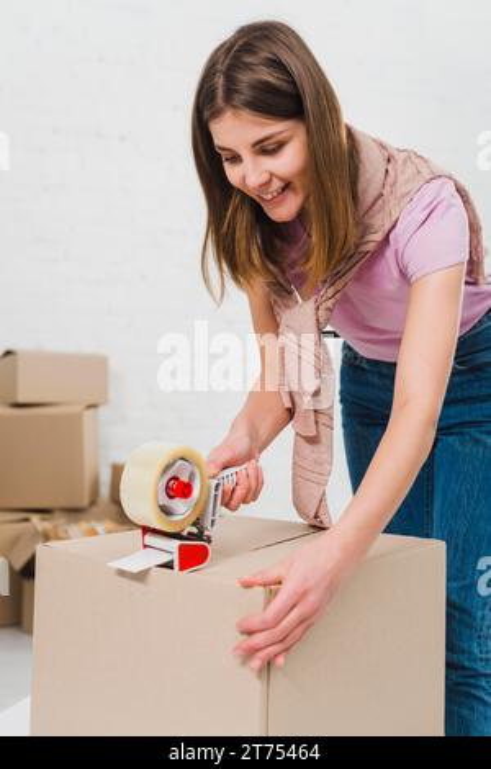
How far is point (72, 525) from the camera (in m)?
2.334
